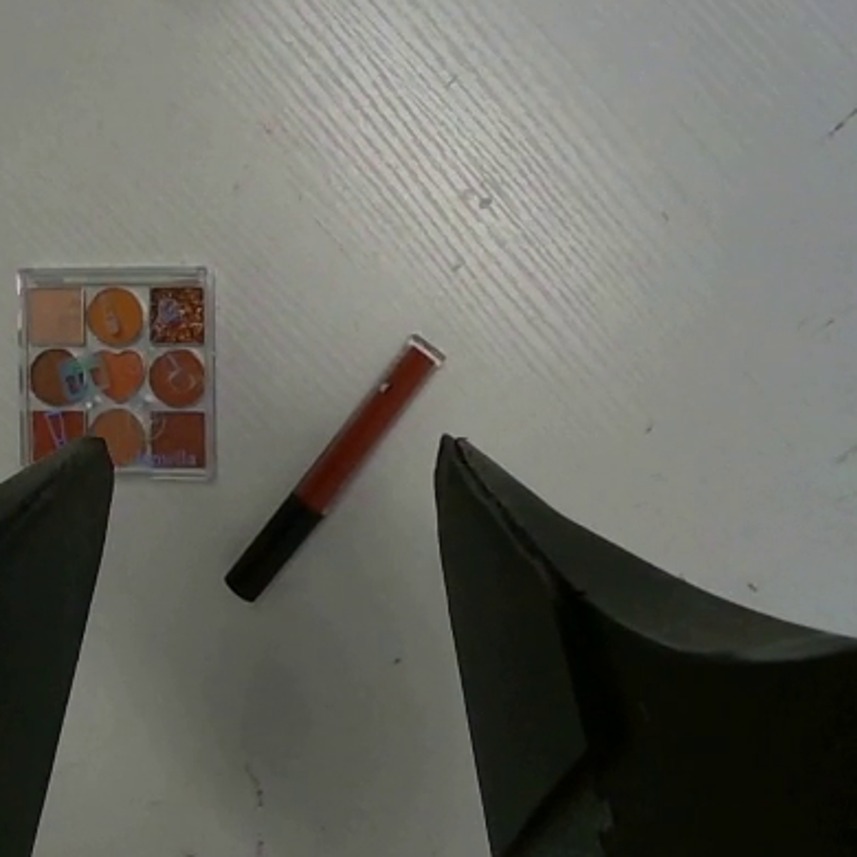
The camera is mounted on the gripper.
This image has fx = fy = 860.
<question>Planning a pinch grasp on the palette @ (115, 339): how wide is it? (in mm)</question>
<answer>A grasp on the palette @ (115, 339) requires a jaw opening of about 67 mm.</answer>
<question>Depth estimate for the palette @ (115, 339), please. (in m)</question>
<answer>From the lens, the palette @ (115, 339) is about 0.291 m away.</answer>
